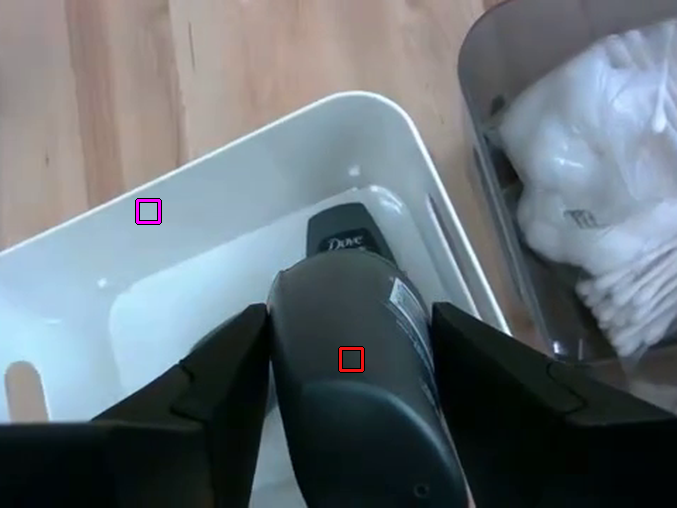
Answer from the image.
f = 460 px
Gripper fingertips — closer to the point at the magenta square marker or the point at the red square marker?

point at the red square marker

